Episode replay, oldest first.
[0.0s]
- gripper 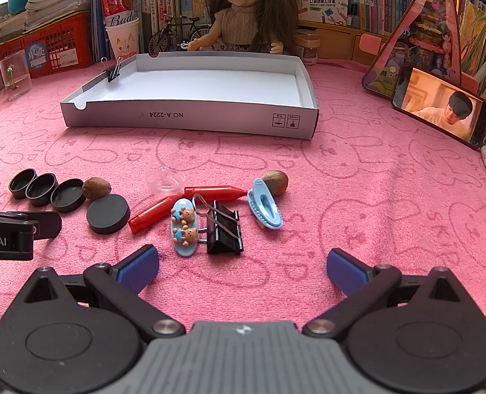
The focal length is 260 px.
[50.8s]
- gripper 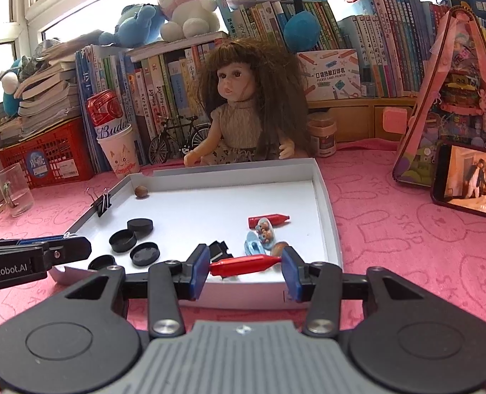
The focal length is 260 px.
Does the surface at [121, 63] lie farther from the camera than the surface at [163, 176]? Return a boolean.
True

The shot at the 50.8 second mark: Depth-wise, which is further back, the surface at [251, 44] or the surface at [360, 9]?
The surface at [360, 9]

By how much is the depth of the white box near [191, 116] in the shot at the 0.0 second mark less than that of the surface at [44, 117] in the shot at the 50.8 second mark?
23.1 centimetres

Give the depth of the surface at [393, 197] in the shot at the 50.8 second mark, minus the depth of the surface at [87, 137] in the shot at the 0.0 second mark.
4.6 centimetres

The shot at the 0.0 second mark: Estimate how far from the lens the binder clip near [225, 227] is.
16.4 centimetres

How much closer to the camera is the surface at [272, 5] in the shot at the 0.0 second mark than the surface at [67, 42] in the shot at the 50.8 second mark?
6.0 centimetres

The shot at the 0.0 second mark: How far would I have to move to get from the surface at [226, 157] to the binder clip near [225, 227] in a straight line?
9.3 centimetres

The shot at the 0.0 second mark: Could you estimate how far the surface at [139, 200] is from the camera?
19.3 centimetres

